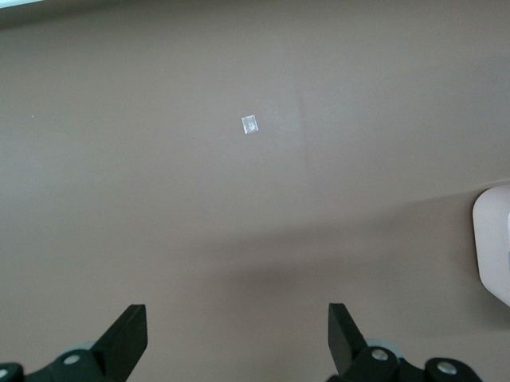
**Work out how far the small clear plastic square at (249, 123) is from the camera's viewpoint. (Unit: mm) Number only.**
553

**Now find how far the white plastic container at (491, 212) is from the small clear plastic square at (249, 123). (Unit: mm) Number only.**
413

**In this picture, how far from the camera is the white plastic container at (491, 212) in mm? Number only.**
473

